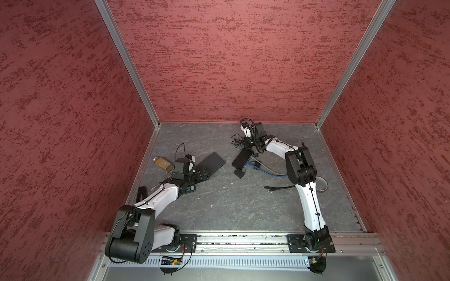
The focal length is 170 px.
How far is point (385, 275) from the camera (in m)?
0.699
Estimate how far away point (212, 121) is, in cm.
127.1
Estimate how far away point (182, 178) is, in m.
0.706
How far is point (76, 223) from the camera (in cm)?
62.1
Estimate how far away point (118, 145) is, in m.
0.858
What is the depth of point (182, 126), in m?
1.228
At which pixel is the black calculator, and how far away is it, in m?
(191, 187), 0.907 m
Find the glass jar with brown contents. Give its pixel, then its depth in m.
(165, 165), 0.957 m
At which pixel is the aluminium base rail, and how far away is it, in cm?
(359, 245), 76.9 cm
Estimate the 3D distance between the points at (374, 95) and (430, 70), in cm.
22.6
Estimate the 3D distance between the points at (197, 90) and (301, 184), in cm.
79.5
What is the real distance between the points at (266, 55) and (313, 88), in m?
0.383
